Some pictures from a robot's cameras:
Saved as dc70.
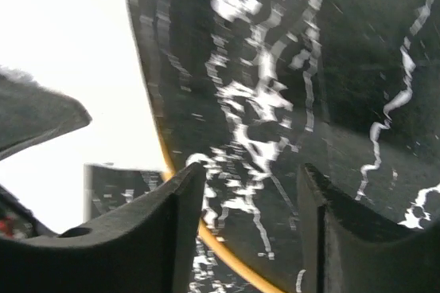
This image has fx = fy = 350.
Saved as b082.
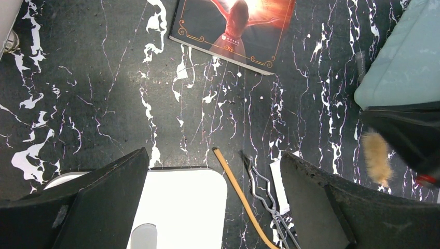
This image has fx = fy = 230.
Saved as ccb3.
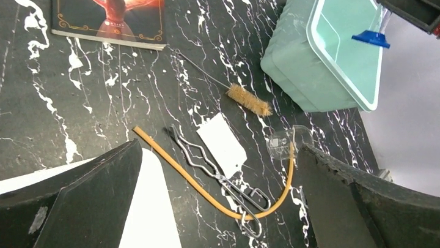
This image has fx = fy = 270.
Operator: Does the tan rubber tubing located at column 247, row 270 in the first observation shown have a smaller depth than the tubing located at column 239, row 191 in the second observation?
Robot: Yes.
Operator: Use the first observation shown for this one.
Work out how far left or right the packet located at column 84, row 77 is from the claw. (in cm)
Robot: Left by 12 cm.
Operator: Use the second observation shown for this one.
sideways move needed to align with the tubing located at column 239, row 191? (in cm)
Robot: Right by 4 cm.
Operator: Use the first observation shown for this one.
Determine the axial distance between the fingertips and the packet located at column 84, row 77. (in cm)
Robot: 10 cm.
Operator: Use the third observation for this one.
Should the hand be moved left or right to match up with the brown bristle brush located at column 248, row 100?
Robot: Right.
